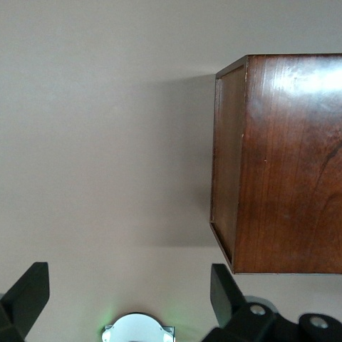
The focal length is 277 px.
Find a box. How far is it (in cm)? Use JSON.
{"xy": [301, 164], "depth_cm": 41.5}
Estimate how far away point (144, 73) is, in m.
0.596
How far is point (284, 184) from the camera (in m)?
0.422
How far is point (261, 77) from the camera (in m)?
0.391
